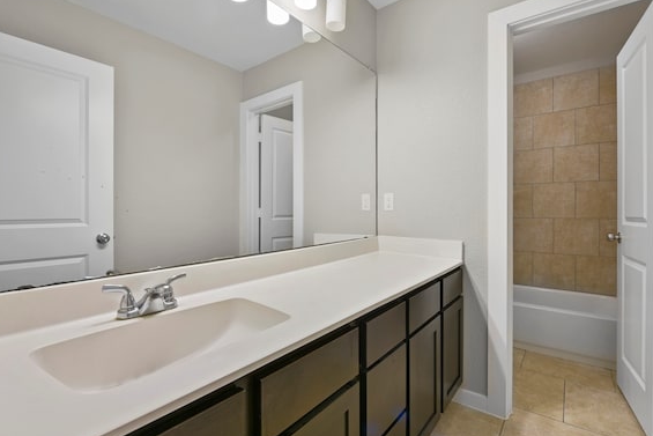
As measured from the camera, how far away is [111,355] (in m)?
0.77

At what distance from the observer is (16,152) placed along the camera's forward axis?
0.73 m

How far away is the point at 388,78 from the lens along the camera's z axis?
6.50 feet

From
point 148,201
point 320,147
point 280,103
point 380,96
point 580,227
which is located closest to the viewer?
point 148,201

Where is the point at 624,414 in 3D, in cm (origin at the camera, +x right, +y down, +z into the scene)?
(157, 103, 157)

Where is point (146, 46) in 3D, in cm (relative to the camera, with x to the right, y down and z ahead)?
(-53, -51, 96)

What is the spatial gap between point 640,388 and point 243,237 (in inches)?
79.9

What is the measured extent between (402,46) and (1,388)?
2165 millimetres

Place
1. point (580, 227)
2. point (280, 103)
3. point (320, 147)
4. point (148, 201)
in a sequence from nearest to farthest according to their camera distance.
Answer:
point (148, 201)
point (280, 103)
point (320, 147)
point (580, 227)

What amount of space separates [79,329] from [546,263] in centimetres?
344

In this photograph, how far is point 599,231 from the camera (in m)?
2.66

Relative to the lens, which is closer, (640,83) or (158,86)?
(158,86)

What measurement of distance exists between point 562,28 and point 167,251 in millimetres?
2928

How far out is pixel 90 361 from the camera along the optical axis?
74cm

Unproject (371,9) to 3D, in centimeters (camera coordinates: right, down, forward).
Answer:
(30, -134, 199)

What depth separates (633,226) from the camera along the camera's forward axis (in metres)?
1.56

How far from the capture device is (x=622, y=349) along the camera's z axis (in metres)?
1.71

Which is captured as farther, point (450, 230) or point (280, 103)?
point (450, 230)

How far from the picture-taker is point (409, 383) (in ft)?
3.86

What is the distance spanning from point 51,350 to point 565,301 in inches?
136

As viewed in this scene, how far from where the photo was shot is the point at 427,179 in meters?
1.81

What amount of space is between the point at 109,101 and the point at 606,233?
3.55 m

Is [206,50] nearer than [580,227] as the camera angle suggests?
Yes
